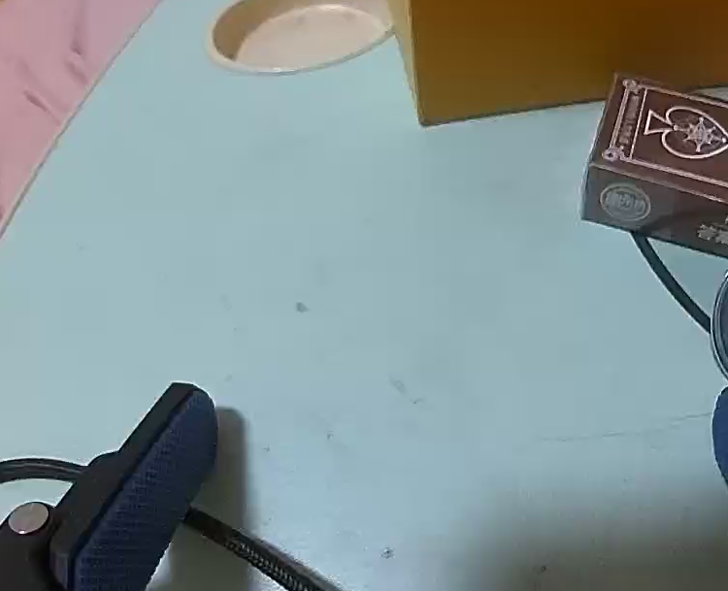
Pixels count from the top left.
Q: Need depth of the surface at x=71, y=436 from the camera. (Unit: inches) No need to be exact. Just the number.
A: 5
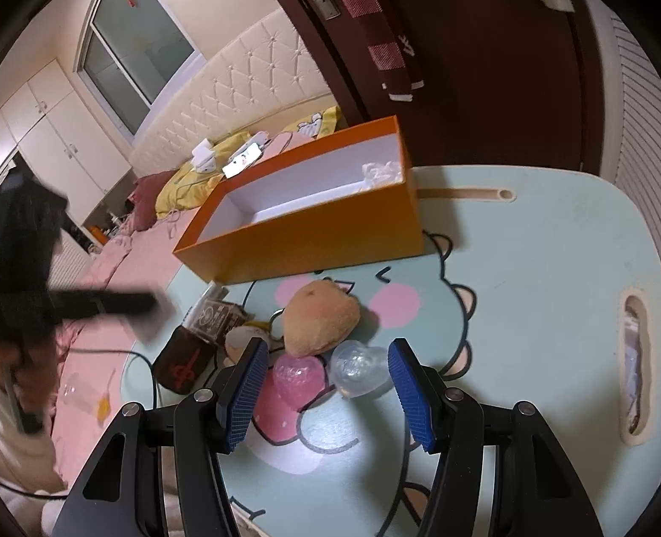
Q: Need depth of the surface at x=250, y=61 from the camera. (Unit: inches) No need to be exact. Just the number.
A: 25
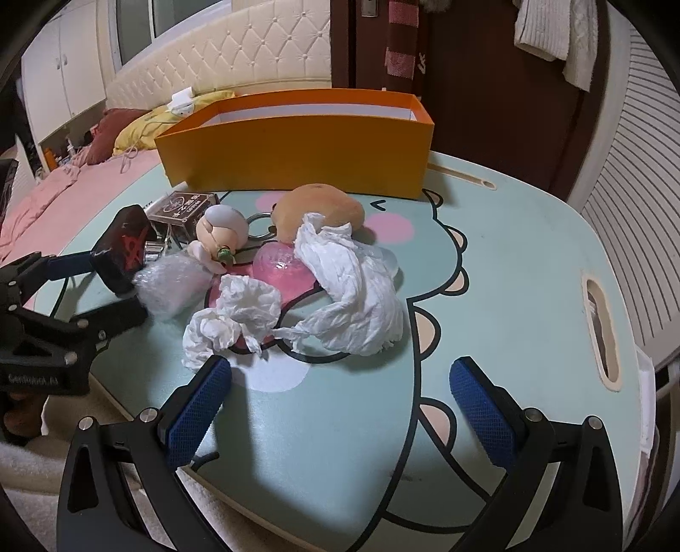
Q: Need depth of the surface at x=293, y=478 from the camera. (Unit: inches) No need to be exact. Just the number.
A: 3
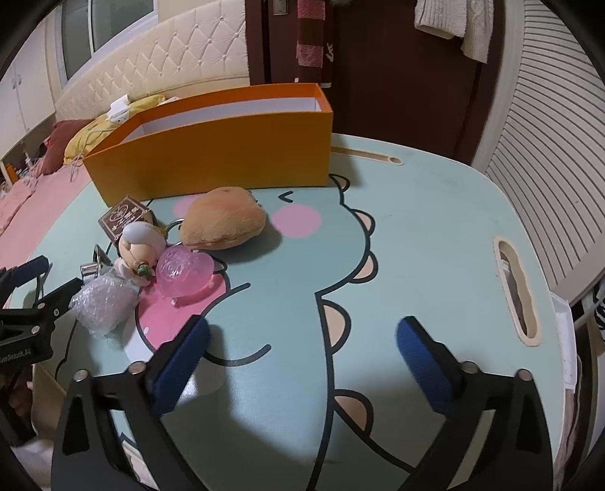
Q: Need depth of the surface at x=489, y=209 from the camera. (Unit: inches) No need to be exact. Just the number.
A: 7
